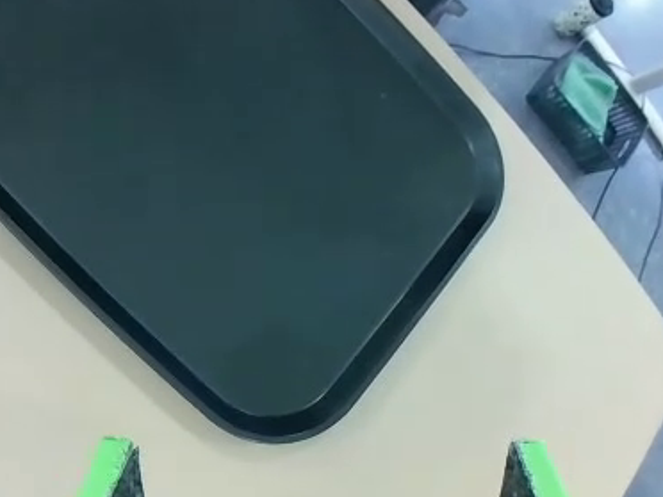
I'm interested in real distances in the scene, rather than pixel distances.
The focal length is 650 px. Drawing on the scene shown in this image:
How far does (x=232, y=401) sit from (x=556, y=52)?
65.46 inches

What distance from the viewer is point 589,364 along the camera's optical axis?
18.12 inches

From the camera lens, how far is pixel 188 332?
34.4 centimetres

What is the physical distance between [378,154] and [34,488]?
285 mm

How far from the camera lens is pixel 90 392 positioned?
323 mm

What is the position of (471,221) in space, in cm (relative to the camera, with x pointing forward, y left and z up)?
(42.3, -9.3, 1.8)

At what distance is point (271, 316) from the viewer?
365 mm

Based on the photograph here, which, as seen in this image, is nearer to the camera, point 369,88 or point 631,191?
point 369,88

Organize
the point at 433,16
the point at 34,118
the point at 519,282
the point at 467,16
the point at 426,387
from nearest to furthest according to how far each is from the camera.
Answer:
the point at 34,118
the point at 426,387
the point at 519,282
the point at 433,16
the point at 467,16

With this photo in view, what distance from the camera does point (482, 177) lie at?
0.43 meters

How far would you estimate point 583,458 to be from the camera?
0.45 m

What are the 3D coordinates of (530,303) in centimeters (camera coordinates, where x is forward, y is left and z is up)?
(44.2, -14.1, -3.8)

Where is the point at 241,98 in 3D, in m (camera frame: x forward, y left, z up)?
(0.376, 0.053, 0.089)

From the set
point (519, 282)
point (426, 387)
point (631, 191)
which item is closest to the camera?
point (426, 387)

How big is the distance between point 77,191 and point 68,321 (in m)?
0.07

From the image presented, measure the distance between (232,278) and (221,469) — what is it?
0.354 feet

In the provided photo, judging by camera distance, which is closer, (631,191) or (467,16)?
(467,16)

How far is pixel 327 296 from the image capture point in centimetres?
37.9

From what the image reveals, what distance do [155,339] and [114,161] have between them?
3.97 inches

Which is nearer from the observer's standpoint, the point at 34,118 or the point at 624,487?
the point at 34,118

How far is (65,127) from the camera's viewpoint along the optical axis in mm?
333

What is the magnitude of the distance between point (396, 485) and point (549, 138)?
1.47 metres

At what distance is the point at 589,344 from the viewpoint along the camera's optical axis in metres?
0.46
